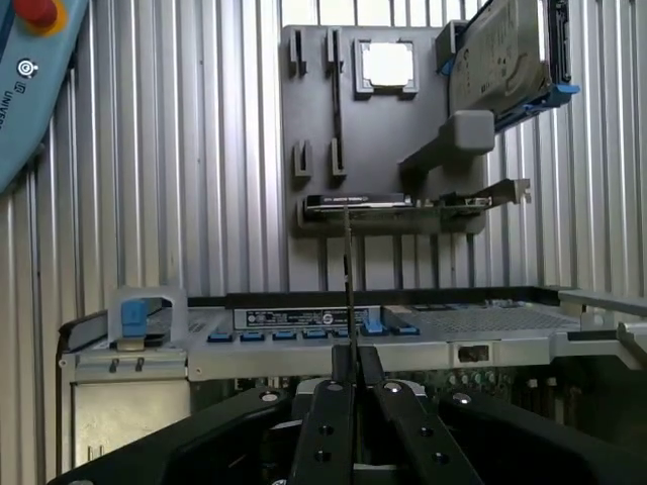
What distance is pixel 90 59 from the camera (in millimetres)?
390

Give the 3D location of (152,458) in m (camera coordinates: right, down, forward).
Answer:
(-0.033, 0.041, 0.077)

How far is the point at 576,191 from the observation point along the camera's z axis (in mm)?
449

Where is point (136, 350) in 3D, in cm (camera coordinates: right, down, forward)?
(-11.2, 6.2, 23.9)

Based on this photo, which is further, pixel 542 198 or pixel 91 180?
pixel 542 198

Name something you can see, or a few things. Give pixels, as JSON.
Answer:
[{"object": "ram", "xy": [349, 273]}]

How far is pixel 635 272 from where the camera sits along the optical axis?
1.488 feet

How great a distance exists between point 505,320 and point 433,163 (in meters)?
0.14

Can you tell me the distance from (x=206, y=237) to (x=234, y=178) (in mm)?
67

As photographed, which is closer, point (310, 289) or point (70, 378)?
point (70, 378)

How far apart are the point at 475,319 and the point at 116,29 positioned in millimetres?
437

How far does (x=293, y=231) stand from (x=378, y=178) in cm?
10.3

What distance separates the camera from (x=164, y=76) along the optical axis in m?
0.40

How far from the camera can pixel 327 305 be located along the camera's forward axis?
0.40 m

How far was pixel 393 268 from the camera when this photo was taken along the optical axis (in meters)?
0.42

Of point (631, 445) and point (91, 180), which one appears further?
point (91, 180)

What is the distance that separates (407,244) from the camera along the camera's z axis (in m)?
0.43

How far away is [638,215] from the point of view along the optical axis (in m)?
0.46
